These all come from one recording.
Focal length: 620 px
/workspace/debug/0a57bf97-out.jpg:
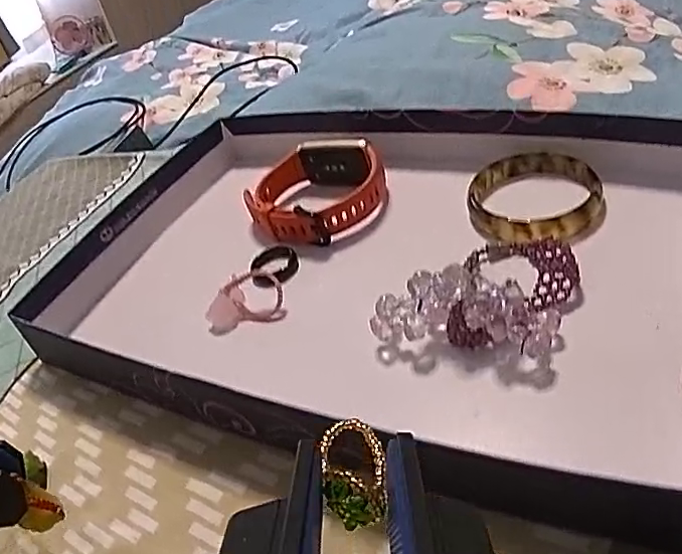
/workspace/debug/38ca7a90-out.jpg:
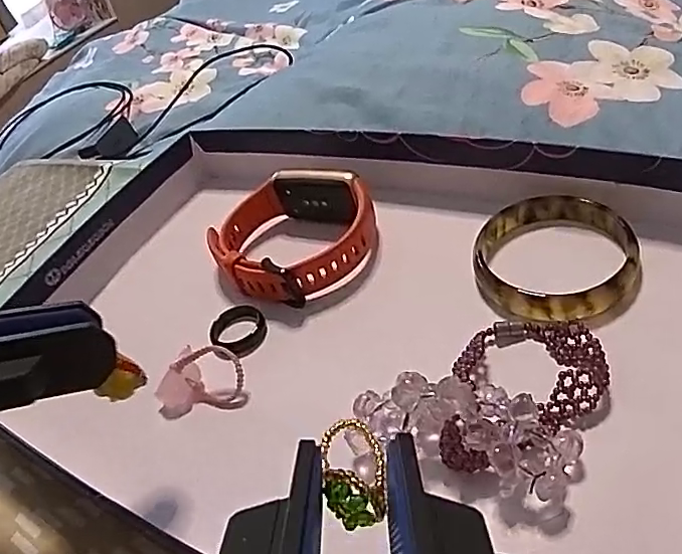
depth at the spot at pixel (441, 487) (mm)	168
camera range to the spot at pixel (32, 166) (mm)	462
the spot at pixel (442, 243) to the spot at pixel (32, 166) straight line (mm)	374
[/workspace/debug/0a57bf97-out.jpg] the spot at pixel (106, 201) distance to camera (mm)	417
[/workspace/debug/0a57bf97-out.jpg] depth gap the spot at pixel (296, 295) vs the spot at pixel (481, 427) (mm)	79
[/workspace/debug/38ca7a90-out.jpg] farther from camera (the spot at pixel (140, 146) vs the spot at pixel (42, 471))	spot at pixel (140, 146)
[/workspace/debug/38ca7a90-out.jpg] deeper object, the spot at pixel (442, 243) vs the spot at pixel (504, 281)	spot at pixel (442, 243)
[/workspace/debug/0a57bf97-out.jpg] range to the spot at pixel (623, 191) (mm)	262
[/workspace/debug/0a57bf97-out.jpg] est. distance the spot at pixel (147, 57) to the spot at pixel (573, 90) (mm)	876
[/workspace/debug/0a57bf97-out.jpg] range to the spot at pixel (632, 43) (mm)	543
